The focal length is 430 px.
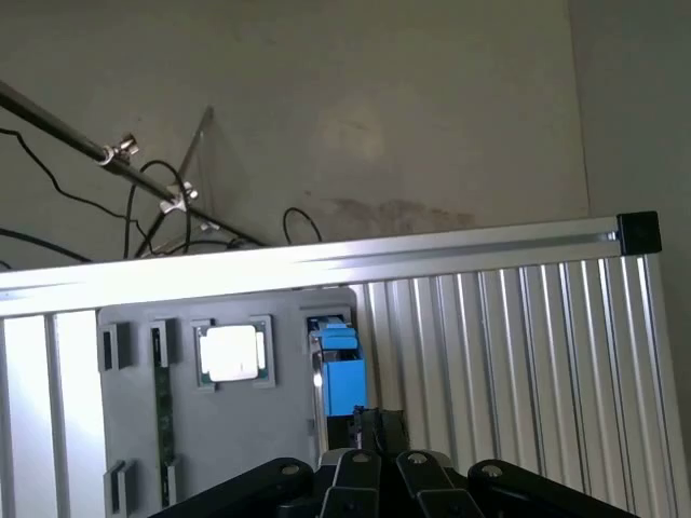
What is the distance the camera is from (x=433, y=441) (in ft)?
1.203

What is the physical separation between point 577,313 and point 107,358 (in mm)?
396

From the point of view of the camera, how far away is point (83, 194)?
114.6 centimetres

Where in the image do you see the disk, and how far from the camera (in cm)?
(343, 376), 20.3 cm

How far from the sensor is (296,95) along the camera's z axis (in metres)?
1.222

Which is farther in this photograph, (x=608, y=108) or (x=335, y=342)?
(x=608, y=108)

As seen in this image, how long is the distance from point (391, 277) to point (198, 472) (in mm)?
224

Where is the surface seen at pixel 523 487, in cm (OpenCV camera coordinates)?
(4.1, 5.1, 9.6)

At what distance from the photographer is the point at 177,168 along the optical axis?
3.831ft

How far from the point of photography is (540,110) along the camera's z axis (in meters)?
1.307

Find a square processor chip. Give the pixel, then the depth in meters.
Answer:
(232, 353), 0.331 meters

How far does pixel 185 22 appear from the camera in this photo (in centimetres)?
120.6

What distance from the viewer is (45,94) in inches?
45.52

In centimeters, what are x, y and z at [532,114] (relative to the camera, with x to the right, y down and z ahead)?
(58.1, -46.1, 130.4)

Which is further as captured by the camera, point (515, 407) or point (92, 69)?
point (92, 69)

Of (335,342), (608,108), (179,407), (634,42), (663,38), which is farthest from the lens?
(608,108)

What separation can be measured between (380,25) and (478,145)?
46.7 cm

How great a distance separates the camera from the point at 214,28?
121.2 cm

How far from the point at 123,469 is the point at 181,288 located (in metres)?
0.142
